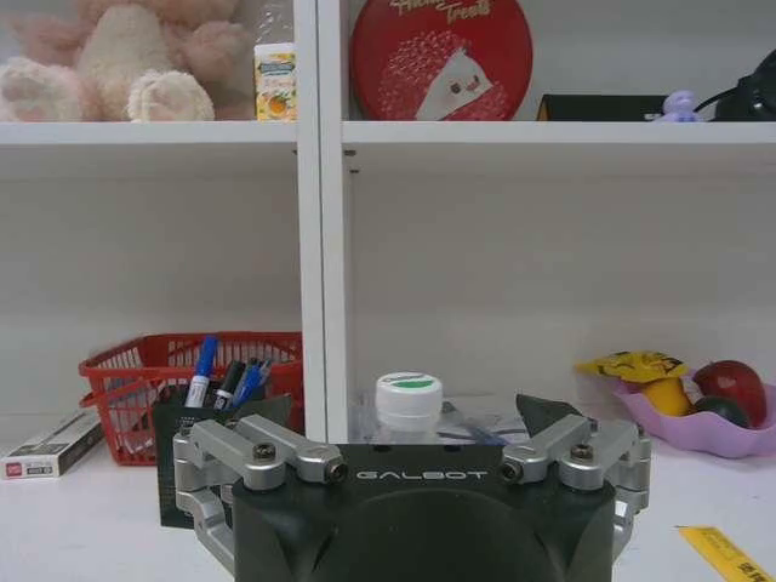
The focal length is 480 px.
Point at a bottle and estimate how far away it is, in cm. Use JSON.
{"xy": [408, 397], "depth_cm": 22.0}
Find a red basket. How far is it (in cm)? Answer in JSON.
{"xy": [165, 372], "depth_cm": 47.3}
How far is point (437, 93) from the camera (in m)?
0.555
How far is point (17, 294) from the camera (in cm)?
64.4
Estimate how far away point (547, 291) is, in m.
0.669
